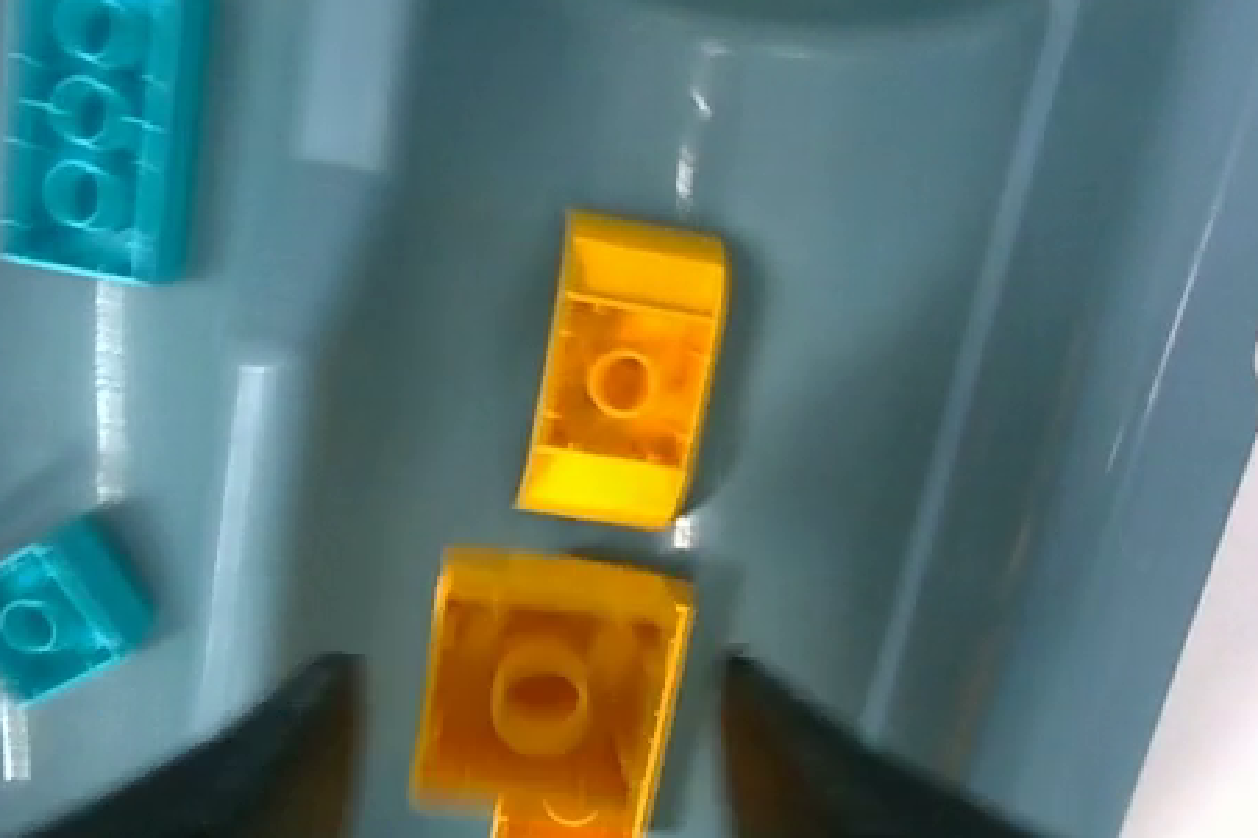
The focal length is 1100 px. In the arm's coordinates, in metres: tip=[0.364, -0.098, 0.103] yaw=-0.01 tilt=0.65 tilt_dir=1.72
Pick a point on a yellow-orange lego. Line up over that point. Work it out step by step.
Yellow-orange lego: pixel (644, 288)
Where the gripper would land: (586, 541)
Gap right in the image ≈ 0.011 m
Gap up in the image ≈ 0.052 m
Image right, in the arm's axes = (cos(yaw), sin(yaw)) = (cos(-0.01), sin(-0.01)) = (1.000, -0.010)
Image up, in the arm's axes = (-sin(yaw), cos(yaw)) = (0.010, 1.000)
Move = gap right × image right + gap up × image up = 0.011 × (1.000, -0.010) + 0.052 × (0.010, 1.000) = (0.012, 0.052) m
Target = tip + move = (0.364, -0.098) + (0.012, 0.052) = (0.376, -0.046) m
Distance to move = √(0.012² + 0.052²) = 0.053 m
Lined up before moving (within 0.02 m)? 0.053 ≥ 0.02, so no
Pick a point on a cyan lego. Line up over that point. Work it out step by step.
Cyan lego: pixel (107, 15)
Where the gripper would land: (586, 541)
Gap right in the image ≈ -0.094 m
Gap up in the image ≈ 0.105 m
Image right, in the arm's axes = (cos(yaw), sin(yaw)) = (cos(-0.01), sin(-0.01)) = (1.000, -0.010)
Image up, in the arm's axes = (-sin(yaw), cos(yaw)) = (0.010, 1.000)
Move = gap right × image right + gap up × image up = -0.094 × (1.000, -0.010) + 0.105 × (0.010, 1.000) = (-0.093, 0.106) m
Target = tip + move = (0.364, -0.098) + (-0.093, 0.106) = (0.271, 0.008) m
Distance to move = √((-0.093)² + 0.106²) = 0.141 m
Lined up before moving (within 0.02 m)? 0.141 ≥ 0.02, so no
